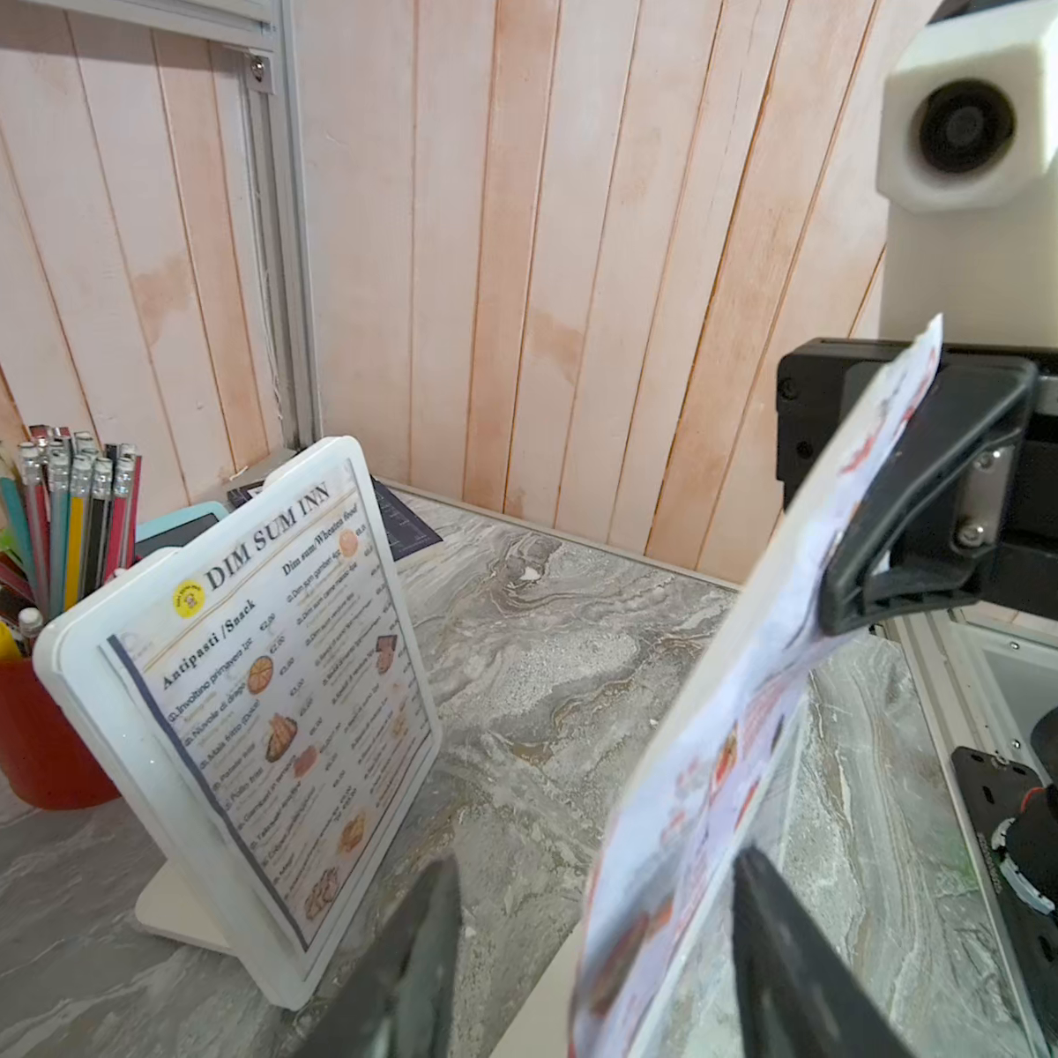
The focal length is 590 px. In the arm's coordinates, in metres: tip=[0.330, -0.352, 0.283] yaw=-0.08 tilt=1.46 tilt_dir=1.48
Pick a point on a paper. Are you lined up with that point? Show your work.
Paper: pixel (689, 778)
Spot straight below the gripper: (595, 876)
Offset right in the picture ≈ 0.011 m
Offset up in the picture ≈ 0.003 m
Picture right, in the arm's axes = (cos(yaw), sin(yaw)) = (cos(-0.08), sin(-0.08)) = (0.997, -0.080)
Picture up, in the arm's axes = (-sin(yaw), cos(yaw)) = (0.080, 0.997)
Move = offset right × picture right + offset up × picture up = 0.011 × (0.997, -0.080) + 0.003 × (0.080, 0.997) = (0.011, 0.002) m
Target = tip + move = (0.330, -0.352) + (0.011, 0.002) = (0.341, -0.350) m
Distance to move = √(0.011² + 0.002²) = 0.011 m
Lined up (within 0.02 m)? 0.011 < 0.02, so yes
